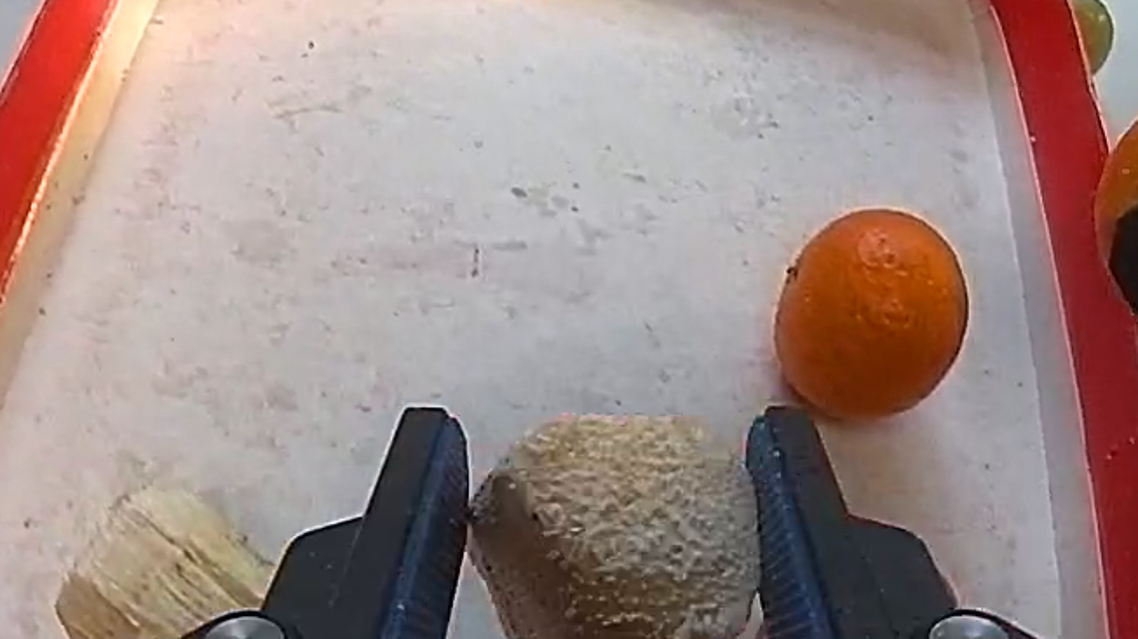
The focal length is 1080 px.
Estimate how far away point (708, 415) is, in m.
0.186
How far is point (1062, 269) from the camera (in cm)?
20.8
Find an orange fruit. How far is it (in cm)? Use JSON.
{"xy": [873, 296], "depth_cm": 16.8}
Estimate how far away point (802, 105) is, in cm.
23.2
